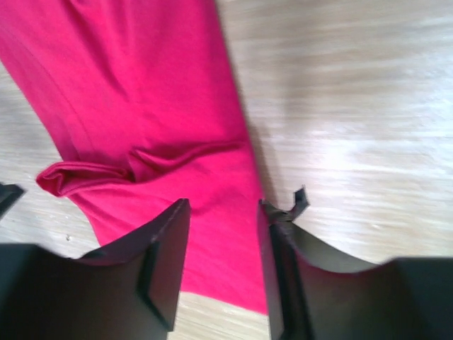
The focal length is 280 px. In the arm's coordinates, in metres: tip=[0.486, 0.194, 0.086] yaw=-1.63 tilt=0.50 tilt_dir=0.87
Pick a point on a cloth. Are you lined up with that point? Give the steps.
Cloth: at (126, 81)
Where the gripper would land: (260, 148)
Gap right in the picture ~ -0.101 m
Gap up in the picture ~ 0.040 m
Picture right, in the arm's axes = (cos(yaw), sin(yaw)) = (cos(-1.63), sin(-1.63)) = (-0.059, -0.998)
Picture up, in the arm's axes = (-sin(yaw), cos(yaw)) = (0.998, -0.059)
Move = gap right * picture right + gap up * picture up = -0.101 * (-0.059, -0.998) + 0.040 * (0.998, -0.059) = (0.046, 0.098) m
Goal = tip + move = (0.486, 0.194) + (0.046, 0.098) = (0.532, 0.292) m
Distance to move = sqrt(0.046**2 + 0.098**2) = 0.108 m
Lined up (within 0.02 m)? 0.108 >= 0.02, so no
